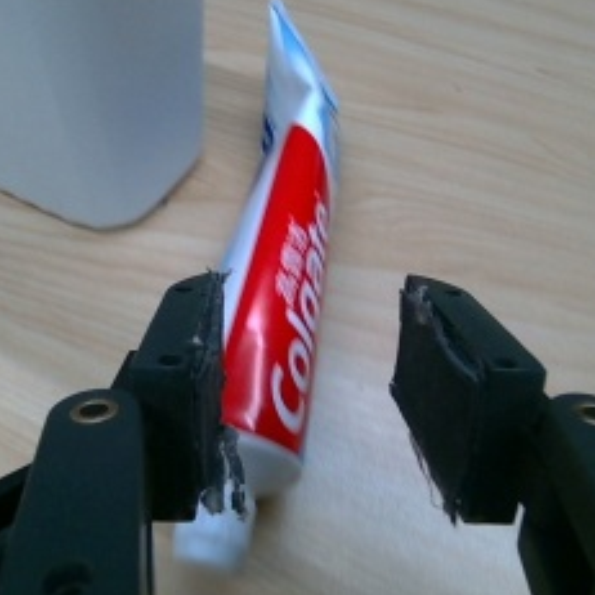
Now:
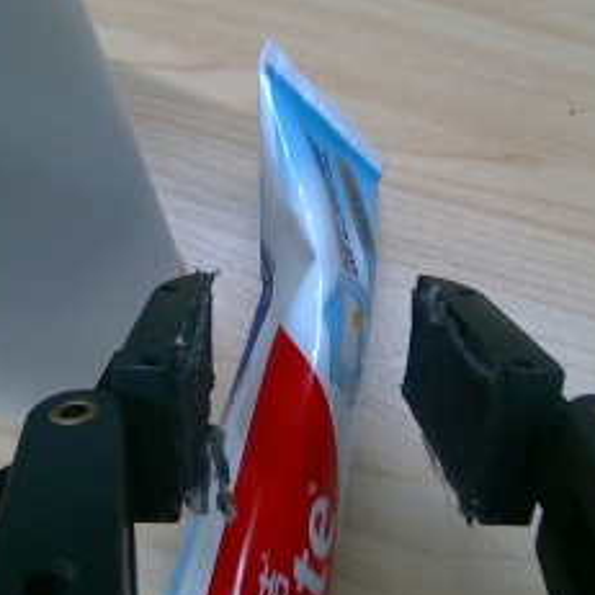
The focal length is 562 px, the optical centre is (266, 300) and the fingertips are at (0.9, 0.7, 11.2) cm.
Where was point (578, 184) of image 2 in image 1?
[464, 124]
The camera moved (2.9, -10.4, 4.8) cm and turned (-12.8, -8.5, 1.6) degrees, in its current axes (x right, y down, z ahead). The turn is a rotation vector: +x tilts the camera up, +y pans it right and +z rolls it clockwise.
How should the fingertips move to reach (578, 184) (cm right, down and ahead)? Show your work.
Match in image 1: (464, 124)
Lens distortion: small
Corrected for the turn = (464, 124) rotated by (12.8, 8.5, -1.6) degrees = (585, -55)
Shift in y = -55 - 184 = -239 px
Pixels from centre = -55 - 300 = -355 px
Depth = (focal length × move down - pixels from centre × move ahead) / shift = (562 × (-10.4) - (-355) × 4.8) / (-239) = (-5844.8 - (-1704)) / (-239) = -4140.8 / (-239) = 17.3 cm
Right of the camera = (x - centre x) × depth / focal length = (578 - 266) × 17.3 / 562 = 9.6 cm
Down from the camera = (y - centre y) × depth / focal length = (184 - 300) × 17.3 / 562 = -3.6 cm
Offset = (right, down, depth) - fingertips = (9.6, -3.6, 17.3) - (0.9, 0.7, 11.2) = (8.7, -4.3, 6.1) cm
Would closing now pinch that exact spot? no
